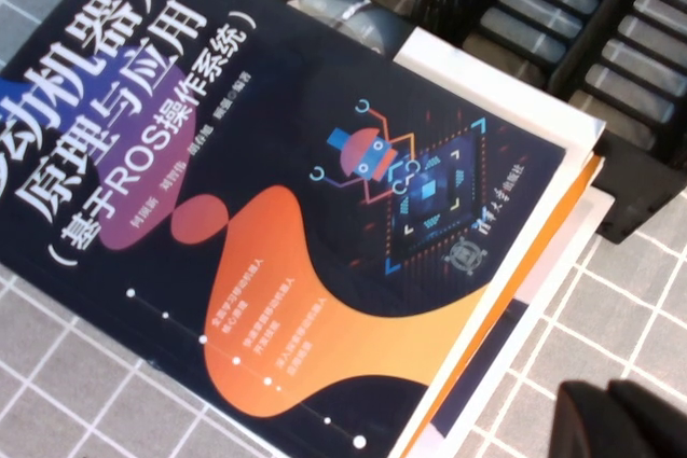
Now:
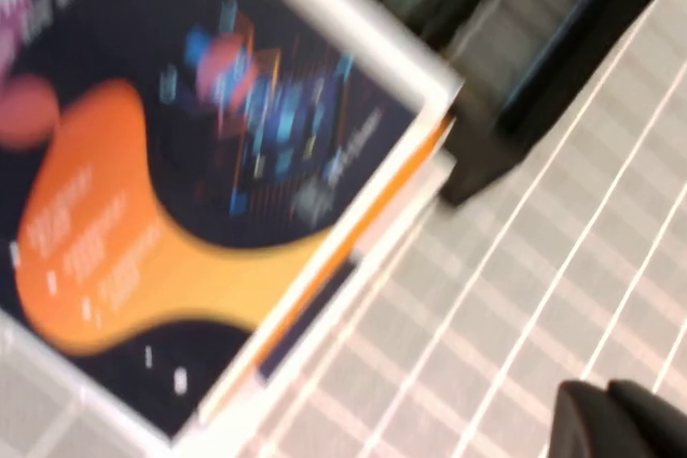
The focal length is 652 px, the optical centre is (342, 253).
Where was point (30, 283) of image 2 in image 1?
[221, 363]
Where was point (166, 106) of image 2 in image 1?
[317, 196]
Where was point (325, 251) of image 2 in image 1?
[480, 307]
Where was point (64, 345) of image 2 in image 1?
[250, 414]
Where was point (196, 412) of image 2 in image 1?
out of view
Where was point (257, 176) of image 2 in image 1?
[407, 243]
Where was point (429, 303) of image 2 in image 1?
[608, 343]
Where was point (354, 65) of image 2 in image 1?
[488, 123]
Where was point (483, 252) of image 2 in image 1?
[661, 285]
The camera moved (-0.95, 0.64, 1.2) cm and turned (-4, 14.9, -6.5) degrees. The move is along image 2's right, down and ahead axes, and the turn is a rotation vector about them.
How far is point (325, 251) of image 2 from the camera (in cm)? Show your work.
Match in image 1: (480, 307)
Lens distortion: small
With the camera's turn undone = (480, 307) rotated by (4, -14.9, 6.5) degrees = (304, 266)
Shift in x = 304 - 325 = -21 px
Pixels from centre = 304 - 342 = -38 px
Depth = (focal length × move right - pixels from centre × move ahead) / shift = (652 × (-0.95) - (-38) × 1.2) / (-21) = (-619.4 - (-45.6)) / (-21) = -573.8 / (-21) = 27.3 cm
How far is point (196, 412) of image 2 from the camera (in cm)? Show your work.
Match in image 1: out of view, so can't triangulate
Depth by eye ≈ 24.8 cm
